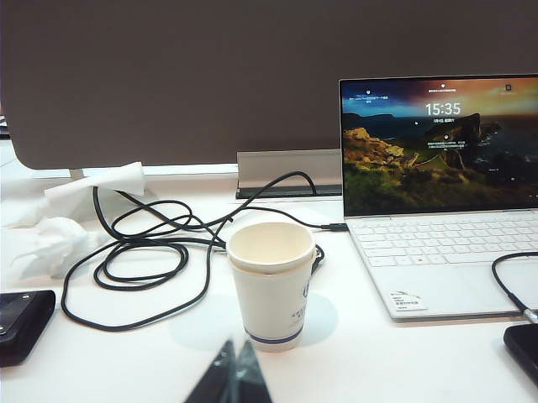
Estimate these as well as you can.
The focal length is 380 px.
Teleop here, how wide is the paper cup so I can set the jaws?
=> Around 61 millimetres
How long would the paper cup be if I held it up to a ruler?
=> Around 111 millimetres
